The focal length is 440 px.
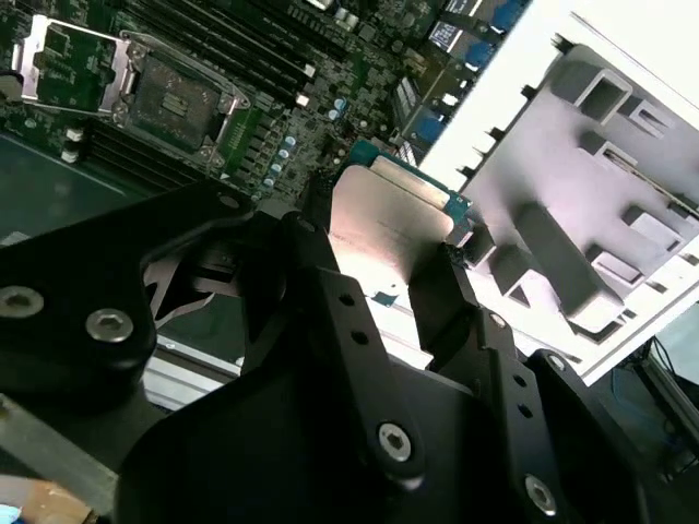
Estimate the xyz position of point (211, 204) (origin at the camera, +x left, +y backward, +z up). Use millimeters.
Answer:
(32, -100, 13)

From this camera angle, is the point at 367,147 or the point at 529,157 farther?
the point at 529,157

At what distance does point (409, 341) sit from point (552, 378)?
1.268 feet

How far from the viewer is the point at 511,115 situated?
0.36 metres

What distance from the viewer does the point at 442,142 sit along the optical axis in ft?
0.66

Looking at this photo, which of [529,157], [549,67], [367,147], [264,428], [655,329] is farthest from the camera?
[655,329]

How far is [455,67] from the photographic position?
0.22 meters

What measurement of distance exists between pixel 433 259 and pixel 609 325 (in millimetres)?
362

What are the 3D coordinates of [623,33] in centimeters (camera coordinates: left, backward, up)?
(-20.6, -32.0, 17.0)

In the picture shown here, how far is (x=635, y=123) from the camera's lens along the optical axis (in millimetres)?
335

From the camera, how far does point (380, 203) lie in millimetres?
141

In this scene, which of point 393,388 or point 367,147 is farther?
point 367,147

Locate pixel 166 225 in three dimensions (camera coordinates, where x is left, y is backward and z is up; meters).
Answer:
(0.037, -0.088, 0.007)

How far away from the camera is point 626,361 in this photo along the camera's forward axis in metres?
1.16

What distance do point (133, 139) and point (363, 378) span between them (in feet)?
1.17

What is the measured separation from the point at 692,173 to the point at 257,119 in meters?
0.37

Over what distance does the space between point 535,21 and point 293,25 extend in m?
0.19

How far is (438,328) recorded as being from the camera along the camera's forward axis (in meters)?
0.13

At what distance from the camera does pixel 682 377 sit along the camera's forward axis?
148.0cm

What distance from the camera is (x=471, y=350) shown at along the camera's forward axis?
108 millimetres

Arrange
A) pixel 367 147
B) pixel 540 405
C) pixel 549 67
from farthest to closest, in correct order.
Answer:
pixel 549 67
pixel 367 147
pixel 540 405
